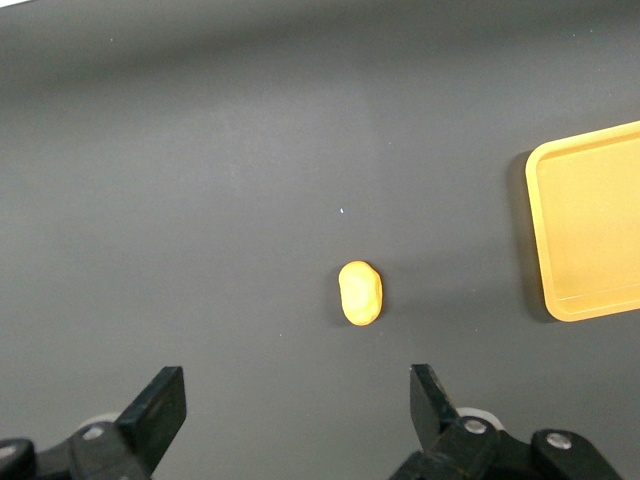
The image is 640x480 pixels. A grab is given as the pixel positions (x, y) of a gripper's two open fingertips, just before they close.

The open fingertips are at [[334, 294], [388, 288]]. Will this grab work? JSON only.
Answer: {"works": true}

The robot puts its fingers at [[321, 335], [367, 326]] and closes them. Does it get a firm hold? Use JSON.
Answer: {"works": false, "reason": "slips"}

